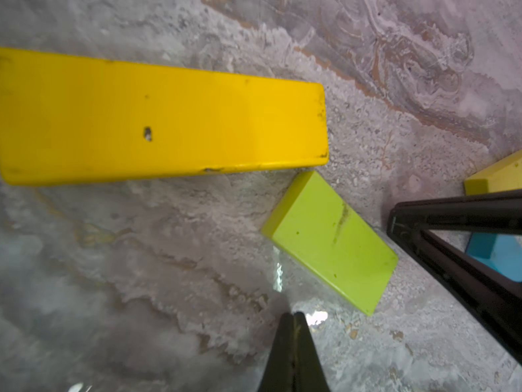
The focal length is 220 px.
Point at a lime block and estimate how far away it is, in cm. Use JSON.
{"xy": [332, 241], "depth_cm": 8.9}
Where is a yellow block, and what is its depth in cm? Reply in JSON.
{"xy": [156, 117], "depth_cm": 6.3}
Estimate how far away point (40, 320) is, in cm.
6.4
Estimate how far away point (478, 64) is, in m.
0.16
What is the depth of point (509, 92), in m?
0.18
